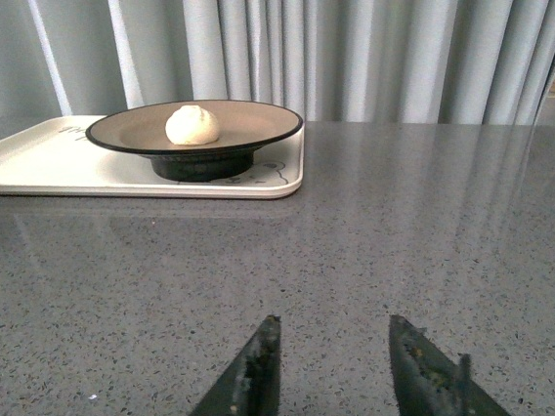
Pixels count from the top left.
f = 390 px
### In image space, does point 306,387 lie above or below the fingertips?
below

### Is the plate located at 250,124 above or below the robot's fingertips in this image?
above

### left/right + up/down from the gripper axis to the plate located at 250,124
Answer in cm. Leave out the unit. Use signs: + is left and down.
6.5, 4.9

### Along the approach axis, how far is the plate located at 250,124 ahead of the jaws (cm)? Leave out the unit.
41.2

